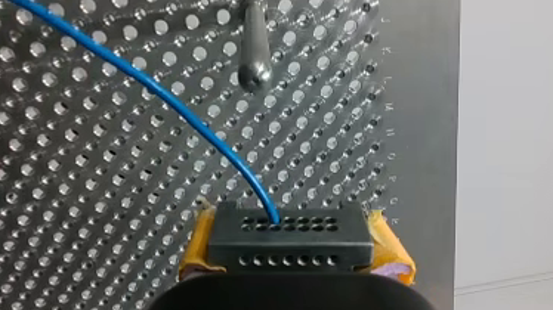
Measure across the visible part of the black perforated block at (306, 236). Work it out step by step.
Actual size ≈ 4.0 cm
Edge pixels: (209, 236), (370, 236)
Size in pixels = 370 − 209 = 161 px
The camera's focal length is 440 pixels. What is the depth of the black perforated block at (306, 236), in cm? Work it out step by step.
Distance from the camera = focal length × actual size ÷ size in pixels = 440 × 4.0 ÷ 161 = 10.9 cm
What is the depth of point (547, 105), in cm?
103.1
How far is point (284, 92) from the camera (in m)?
0.308
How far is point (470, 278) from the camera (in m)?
1.267
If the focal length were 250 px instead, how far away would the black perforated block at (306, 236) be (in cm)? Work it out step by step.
Distance from the camera = focal length × actual size ÷ size in pixels = 250 × 4.0 ÷ 161 = 6.2 cm
